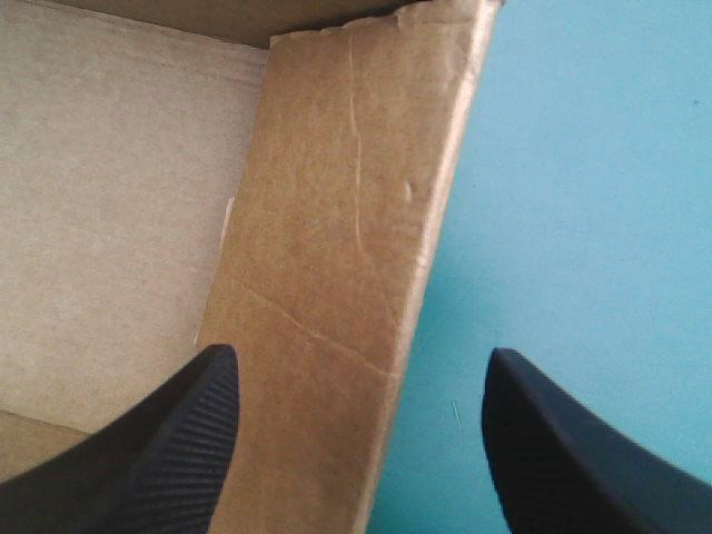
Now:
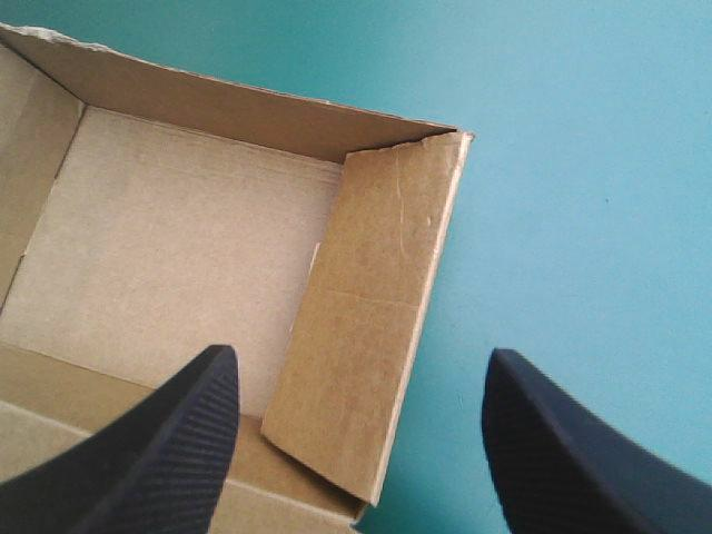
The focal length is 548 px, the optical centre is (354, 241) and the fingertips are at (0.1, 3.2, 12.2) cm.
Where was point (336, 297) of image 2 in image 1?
[256, 305]
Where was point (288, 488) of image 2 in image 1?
out of view
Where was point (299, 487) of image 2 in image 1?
out of view
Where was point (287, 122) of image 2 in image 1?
out of view
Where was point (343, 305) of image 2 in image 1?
[265, 323]
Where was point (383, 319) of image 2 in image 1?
[325, 377]
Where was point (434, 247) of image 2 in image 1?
[418, 252]
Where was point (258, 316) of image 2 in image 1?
[148, 302]
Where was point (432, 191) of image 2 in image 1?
[414, 128]
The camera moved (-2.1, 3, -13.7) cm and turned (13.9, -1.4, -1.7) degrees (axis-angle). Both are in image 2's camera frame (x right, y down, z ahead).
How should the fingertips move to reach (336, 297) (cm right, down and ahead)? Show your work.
In image 1: (256, 305)
Lens distortion: small
Corrected for the turn = (256, 305) rotated by (-13.9, 1.4, 1.7) degrees = (260, 443)
Shift in y = 443 - 297 = 146 px
Pixels from centre = 443 - 241 = 202 px
Depth = (focal length * move down - pixels from centre * move ahead) / shift = (548 * 3 - 202 * (-13.7)) / 146 = (1644 - (-2767.4)) / 146 = 4411.4 / 146 = 30.2 cm
Right of the camera = (x - centre x) * depth / focal length = (336 - 354) * 30.2 / 548 = -1.0 cm
Down from the camera = (y - centre y) * depth / focal length = (297 - 241) * 30.2 / 548 = 3.1 cm
From the fingertips = (right, down, depth) - fingertips = (-1.0, 3.1, 30.2) - (0.1, 3.2, 12.2) = (-1.1, -0.1, 18.0) cm
If I closed now, would that point be between the fingertips? no
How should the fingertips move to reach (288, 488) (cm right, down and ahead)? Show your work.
In image 1: out of view, so can't triangulate
Depth by eye: about 25.2 cm
Right of the camera = (x - centre x) * depth / focal length = (288 - 354) * 25.2 / 548 = -3.0 cm
Down from the camera = (y - centre y) * depth / focal length = (488 - 241) * 25.2 / 548 = 11.4 cm
From the fingertips = (right, down, depth) - fingertips = (-3.0, 11.4, 25.2) - (0.1, 3.2, 12.2) = (-3.1, 8.2, 13.0) cm
If I closed now, would that point be between the fingertips? no
